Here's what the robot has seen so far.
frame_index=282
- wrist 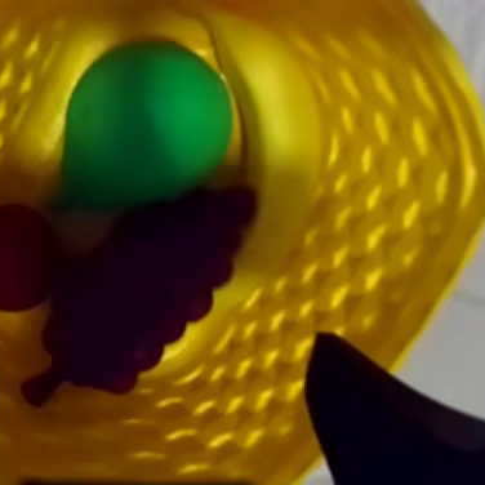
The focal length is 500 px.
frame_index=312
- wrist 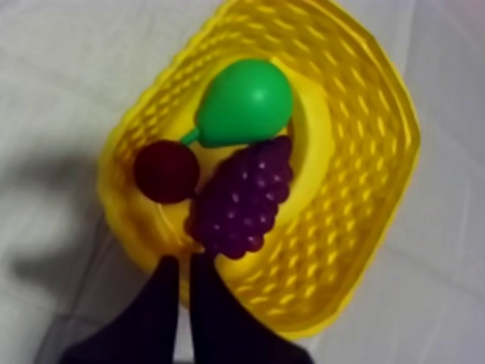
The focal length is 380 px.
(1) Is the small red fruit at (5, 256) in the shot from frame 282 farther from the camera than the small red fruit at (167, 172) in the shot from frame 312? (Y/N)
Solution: N
